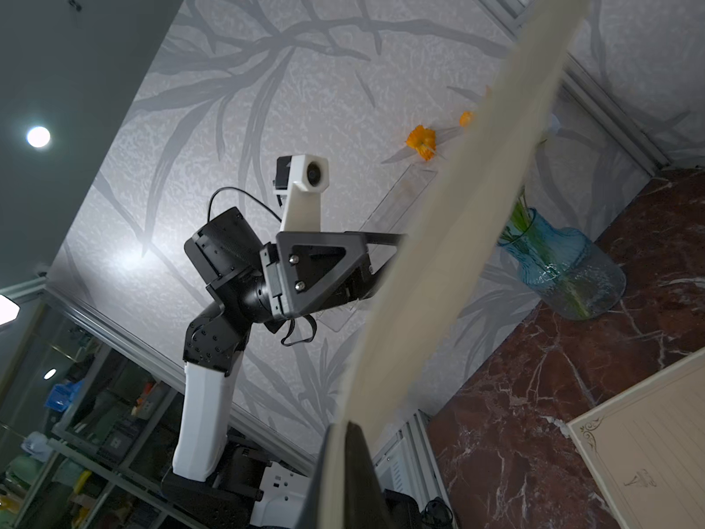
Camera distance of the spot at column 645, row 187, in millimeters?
613 millimeters
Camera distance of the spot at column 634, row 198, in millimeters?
622 millimeters
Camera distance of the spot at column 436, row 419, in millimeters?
708 millimeters
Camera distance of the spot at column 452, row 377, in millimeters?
759 millimeters
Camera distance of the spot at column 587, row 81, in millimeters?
590 millimeters
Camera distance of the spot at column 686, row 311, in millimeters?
433 millimeters
